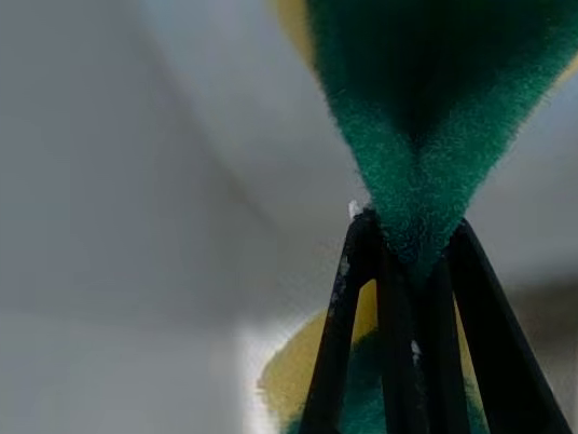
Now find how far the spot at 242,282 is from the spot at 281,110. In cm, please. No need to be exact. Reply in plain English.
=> distance from the spot at 281,110 to the spot at 242,282 is roughly 16 centimetres
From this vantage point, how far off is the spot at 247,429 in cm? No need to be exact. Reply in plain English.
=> From the viewpoint of this photo, the spot at 247,429 is 59 centimetres away.
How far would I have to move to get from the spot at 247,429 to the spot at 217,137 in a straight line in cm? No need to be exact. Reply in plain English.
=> The straight-line distance between the spot at 247,429 and the spot at 217,137 is 25 centimetres.
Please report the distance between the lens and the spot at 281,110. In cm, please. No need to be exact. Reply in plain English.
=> Along the camera's viewing axis, the spot at 281,110 is 59 centimetres out.
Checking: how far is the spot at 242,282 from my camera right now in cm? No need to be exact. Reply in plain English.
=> The camera depth at the spot at 242,282 is 63 centimetres.
